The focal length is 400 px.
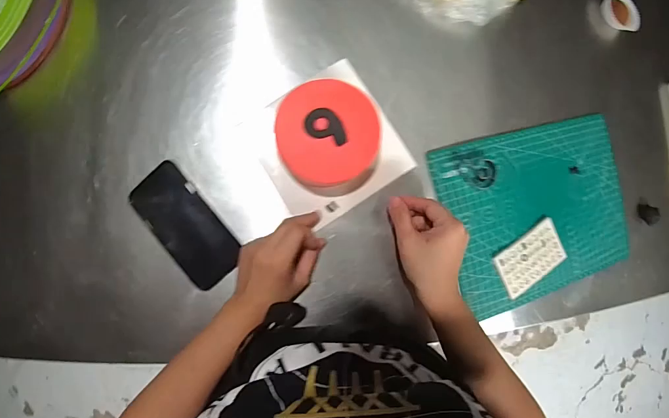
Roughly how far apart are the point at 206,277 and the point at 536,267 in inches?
16.23

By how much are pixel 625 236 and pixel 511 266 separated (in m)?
0.225

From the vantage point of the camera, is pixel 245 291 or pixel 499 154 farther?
pixel 499 154

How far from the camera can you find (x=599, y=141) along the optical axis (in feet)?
1.603

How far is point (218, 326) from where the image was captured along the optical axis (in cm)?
38.0

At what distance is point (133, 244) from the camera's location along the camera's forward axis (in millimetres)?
427

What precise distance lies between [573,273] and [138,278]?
0.570m

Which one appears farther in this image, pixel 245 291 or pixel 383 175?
pixel 383 175

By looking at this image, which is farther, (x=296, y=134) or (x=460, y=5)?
(x=460, y=5)

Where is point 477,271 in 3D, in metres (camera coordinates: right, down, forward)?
(0.178, 0.075, 0.473)

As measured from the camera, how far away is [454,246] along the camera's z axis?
38.7 centimetres

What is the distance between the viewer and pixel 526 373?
1373mm

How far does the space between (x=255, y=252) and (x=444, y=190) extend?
232mm

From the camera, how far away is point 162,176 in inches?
17.06

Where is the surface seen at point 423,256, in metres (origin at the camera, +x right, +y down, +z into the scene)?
(0.087, 0.046, 0.387)

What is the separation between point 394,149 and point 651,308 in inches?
70.48

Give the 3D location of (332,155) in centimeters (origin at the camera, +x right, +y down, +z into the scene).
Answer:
(-0.2, -5.3, 40.2)

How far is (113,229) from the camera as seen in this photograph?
0.428 m

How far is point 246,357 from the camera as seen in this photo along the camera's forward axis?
37.6 centimetres

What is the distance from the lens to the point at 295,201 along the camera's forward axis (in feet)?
1.481

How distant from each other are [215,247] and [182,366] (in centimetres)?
13.8
